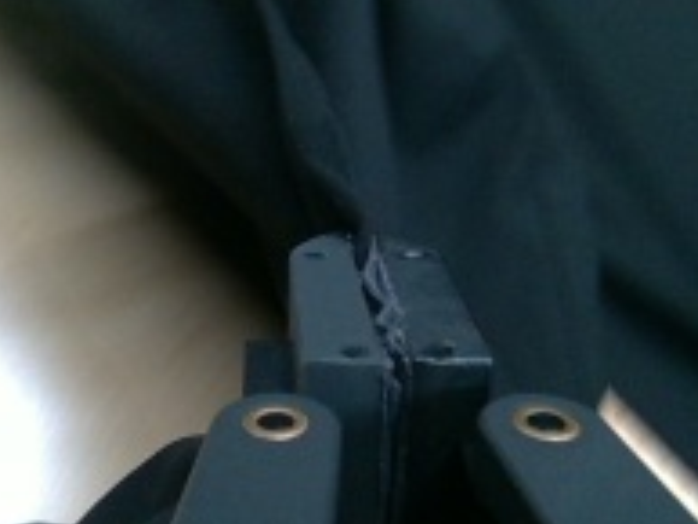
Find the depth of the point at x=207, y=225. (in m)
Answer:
0.189 m.
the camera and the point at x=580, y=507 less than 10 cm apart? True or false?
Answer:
True.
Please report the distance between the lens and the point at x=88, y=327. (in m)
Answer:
0.162 m.
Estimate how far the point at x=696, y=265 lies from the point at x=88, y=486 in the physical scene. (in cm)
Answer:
23.1 cm.
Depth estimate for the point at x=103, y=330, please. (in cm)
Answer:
16.3 cm.
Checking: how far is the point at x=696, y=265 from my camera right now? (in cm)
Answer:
29.2 cm.
